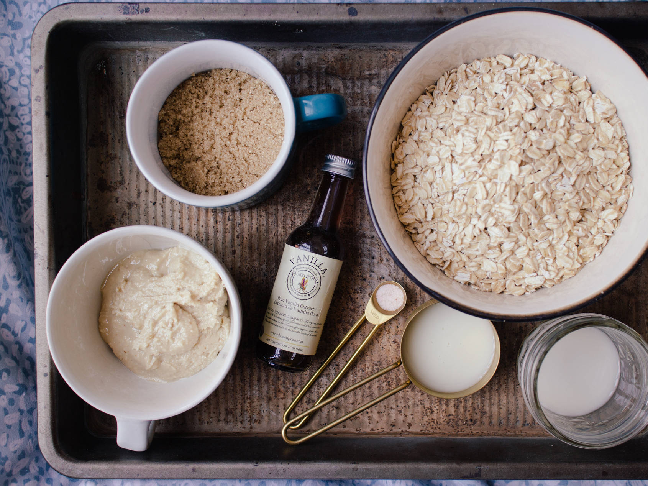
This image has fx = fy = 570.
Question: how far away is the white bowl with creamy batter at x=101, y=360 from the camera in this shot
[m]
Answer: 0.314 m.

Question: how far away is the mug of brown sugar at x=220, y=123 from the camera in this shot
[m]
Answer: 0.315 m.

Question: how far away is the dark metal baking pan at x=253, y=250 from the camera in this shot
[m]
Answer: 0.344 m.

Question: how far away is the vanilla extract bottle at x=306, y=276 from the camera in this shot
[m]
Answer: 0.315 m.

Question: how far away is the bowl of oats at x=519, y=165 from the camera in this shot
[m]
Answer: 0.290 m.

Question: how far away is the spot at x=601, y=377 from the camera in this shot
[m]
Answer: 0.341 m.

